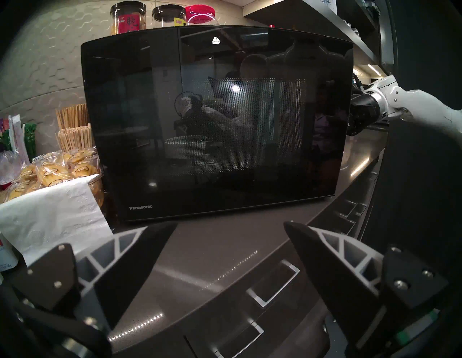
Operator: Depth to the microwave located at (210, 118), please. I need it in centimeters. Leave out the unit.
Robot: 26.8
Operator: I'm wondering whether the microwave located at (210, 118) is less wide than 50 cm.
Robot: Yes.
